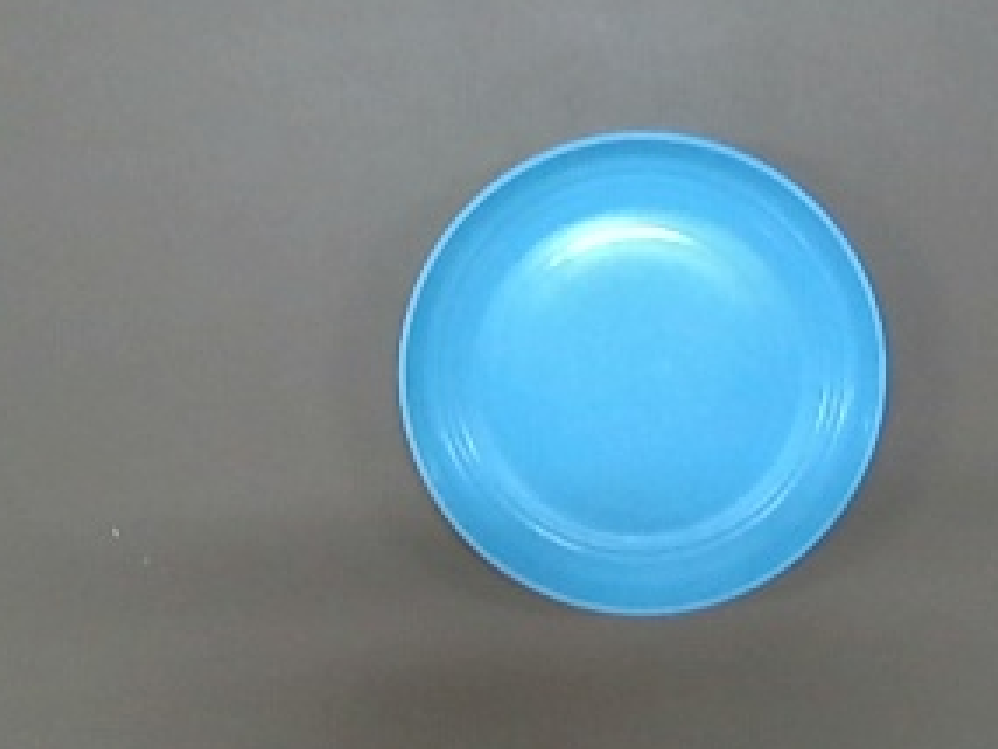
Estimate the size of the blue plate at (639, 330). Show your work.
True span ≈ 19.6 cm
Opposite edges: (400, 374), (884, 374)
Span in the image = 884 - 400 = 484 px
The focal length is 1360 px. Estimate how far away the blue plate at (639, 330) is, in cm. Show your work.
Distance from the camera = focal length × true span / span in the image = 1360 × 19.6 / 484 = 55.1 cm
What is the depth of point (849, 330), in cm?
55.5
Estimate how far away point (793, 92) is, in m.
0.567
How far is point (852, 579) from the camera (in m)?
0.578
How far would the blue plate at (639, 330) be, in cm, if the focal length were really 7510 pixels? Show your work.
Distance from the camera = focal length × true span / span in the image = 7510 × 19.6 / 484 = 304.1 cm
